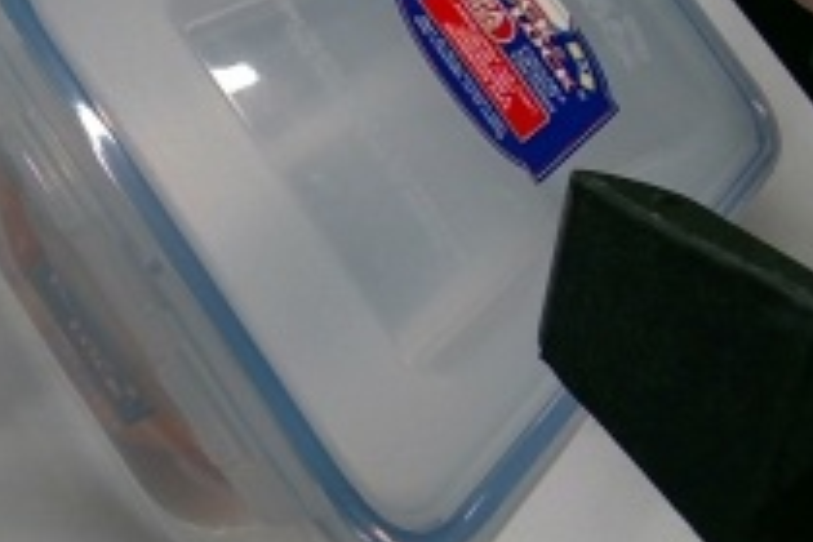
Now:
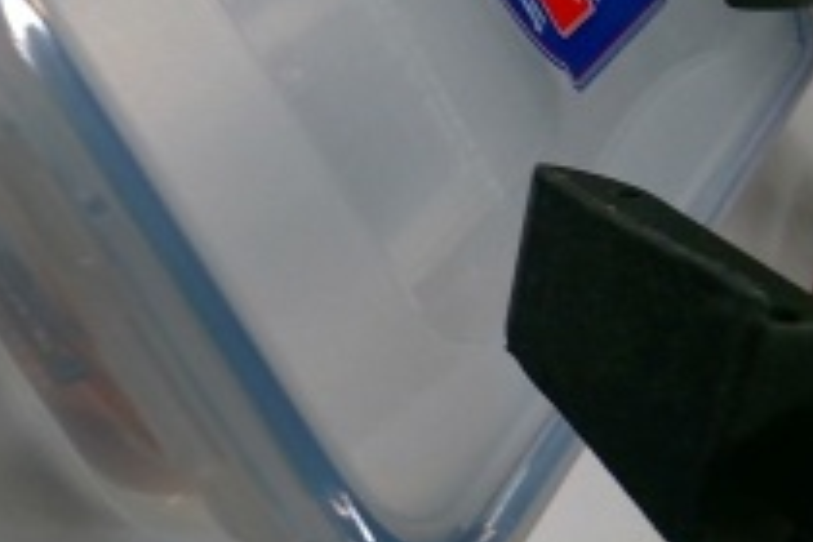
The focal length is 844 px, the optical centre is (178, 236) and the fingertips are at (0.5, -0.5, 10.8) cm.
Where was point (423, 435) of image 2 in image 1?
[410, 441]
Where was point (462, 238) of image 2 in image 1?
[439, 298]
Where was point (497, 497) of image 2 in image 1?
[474, 496]
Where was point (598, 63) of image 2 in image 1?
[554, 162]
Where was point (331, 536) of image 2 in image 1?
[335, 516]
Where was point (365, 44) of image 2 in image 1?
[355, 151]
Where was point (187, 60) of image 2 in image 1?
[219, 165]
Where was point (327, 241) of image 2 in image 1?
[328, 296]
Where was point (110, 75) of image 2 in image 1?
[163, 176]
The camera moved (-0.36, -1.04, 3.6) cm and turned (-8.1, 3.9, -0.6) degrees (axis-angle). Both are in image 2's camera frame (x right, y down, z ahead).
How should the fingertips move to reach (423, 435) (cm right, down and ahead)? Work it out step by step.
Match in image 1: (410, 441)
Lens distortion: small
Without the rotation = (410, 441) rotated by (8.1, -3.9, 0.6) degrees = (343, 318)
Disparity in y = 318 - 435 = -117 px
Pixels from centre = 318 - 236 = 82 px
Depth = (focal length × move down - pixels from centre × move ahead) / disparity = (844 × (-1.04) - 82 × 3.6) / (-117) = (-877.76 - 295.2) / (-117) = -1172.96 / (-117) = 10.0 cm
Right of the camera = (x - centre x) × depth / focal length = (423 - 178) × 10.0 / 844 = 2.9 cm
Down from the camera = (y - centre y) × depth / focal length = (435 - 236) × 10.0 / 844 = 2.4 cm
Offset = (right, down, depth) - fingertips = (2.9, 2.4, 10.0) - (0.5, -0.5, 10.8) = (2.4, 2.9, -0.8) cm
Between the fingers? no
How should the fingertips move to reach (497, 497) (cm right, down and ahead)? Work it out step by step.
Match in image 1: (474, 496)
Lens distortion: small
Without the rotation = (474, 496) rotated by (8.1, -3.9, 0.6) degrees = (401, 369)
Disparity in y = 369 - 497 = -128 px
Pixels from centre = 369 - 236 = 133 px
Depth = (focal length × move down - pixels from centre × move ahead) / disparity = (844 × (-1.04) - 133 × 3.6) / (-128) = (-877.76 - 478.8) / (-128) = -1356.56 / (-128) = 10.6 cm
Right of the camera = (x - centre x) × depth / focal length = (497 - 178) × 10.6 / 844 = 4.0 cm
Down from the camera = (y - centre y) × depth / focal length = (497 - 236) × 10.6 / 844 = 3.3 cm
Offset = (right, down, depth) - fingertips = (4.0, 3.3, 10.6) - (0.5, -0.5, 10.8) = (3.5, 3.8, -0.2) cm
Between the fingers? no
